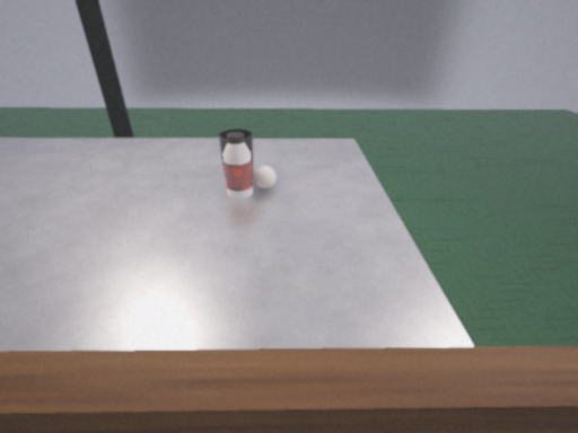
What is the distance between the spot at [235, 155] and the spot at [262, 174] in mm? roughly 73 millimetres
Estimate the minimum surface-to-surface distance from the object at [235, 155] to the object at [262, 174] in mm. roughly 8 millimetres
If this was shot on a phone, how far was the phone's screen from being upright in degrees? roughly 32°
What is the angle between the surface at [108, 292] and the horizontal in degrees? roughly 0°
